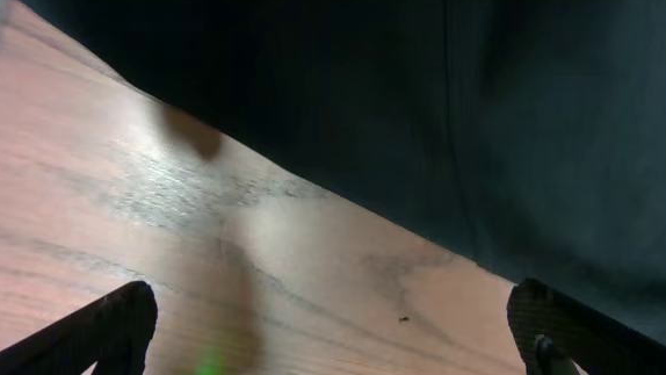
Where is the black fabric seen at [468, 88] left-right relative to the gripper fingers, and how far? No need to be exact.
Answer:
5 cm to the right.
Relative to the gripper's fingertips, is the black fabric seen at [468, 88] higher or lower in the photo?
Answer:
Higher.
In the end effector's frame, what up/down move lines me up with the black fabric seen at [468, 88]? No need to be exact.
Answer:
4 cm up.
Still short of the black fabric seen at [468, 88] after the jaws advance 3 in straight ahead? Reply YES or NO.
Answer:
NO
